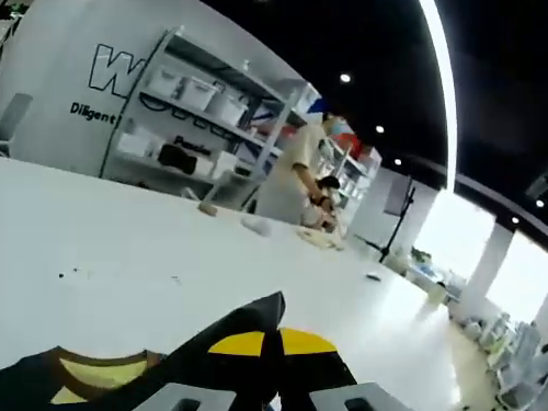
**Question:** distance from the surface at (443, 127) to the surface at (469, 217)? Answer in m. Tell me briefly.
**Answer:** Roughly 2.86 m in a straight line.

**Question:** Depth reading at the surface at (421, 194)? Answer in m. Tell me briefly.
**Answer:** About 4.82 m from the camera.

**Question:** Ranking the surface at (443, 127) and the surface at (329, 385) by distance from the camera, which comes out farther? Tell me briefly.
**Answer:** The surface at (443, 127) is farther.

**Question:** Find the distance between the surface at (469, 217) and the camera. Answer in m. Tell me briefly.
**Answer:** Its depth is about 4.01 m.

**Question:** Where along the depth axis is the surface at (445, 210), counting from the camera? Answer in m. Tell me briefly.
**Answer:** 4.38 m from the camera.

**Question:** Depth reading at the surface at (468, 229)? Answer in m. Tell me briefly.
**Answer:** Roughly 4.01 m from the viewpoint.

